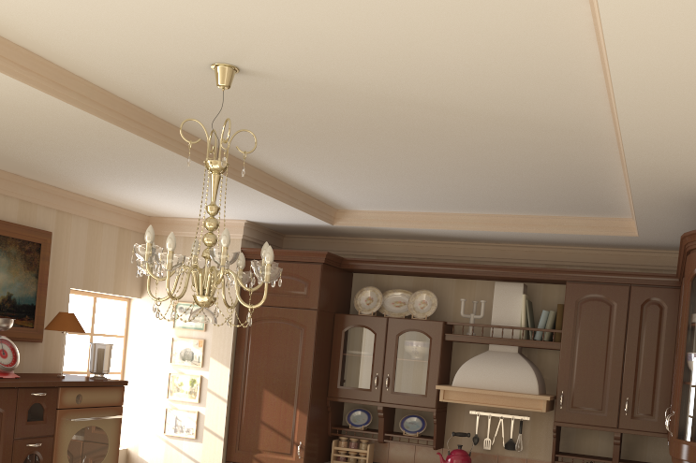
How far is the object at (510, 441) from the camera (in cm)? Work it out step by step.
Edges: (511, 420), (509, 450)
Actual size ≈ 21.1 cm
Size in the image = sqrt((511 - 509)^2 + (450 - 420)^2) = 30 px
Focal length ≈ 830 px
Depth = focal length * actual size / size in the image = 830 * 21.1 / 30 = 583.8 cm
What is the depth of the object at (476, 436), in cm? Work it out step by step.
Edges: (477, 412), (475, 444)
Actual size ≈ 23.0 cm
Size in the image = sqrt((477 - 475)^2 + (444 - 412)^2) = 32 px
Depth = focal length * actual size / size in the image = 830 * 23.0 / 32 = 596.6 cm
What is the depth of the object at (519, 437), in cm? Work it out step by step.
Edges: (520, 421), (520, 451)
Actual size ≈ 21.1 cm
Size in the image = 451 - 421 = 30 px
Depth = focal length * actual size / size in the image = 830 * 21.1 / 30 = 583.8 cm
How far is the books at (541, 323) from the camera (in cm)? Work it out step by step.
Edges: (545, 309), (537, 340)
Actual size ≈ 21.5 cm
Size in the image = sqrt((545 - 537)^2 + (340 - 309)^2) = 32 px
Depth = focal length * actual size / size in the image = 830 * 21.5 / 32 = 557.7 cm
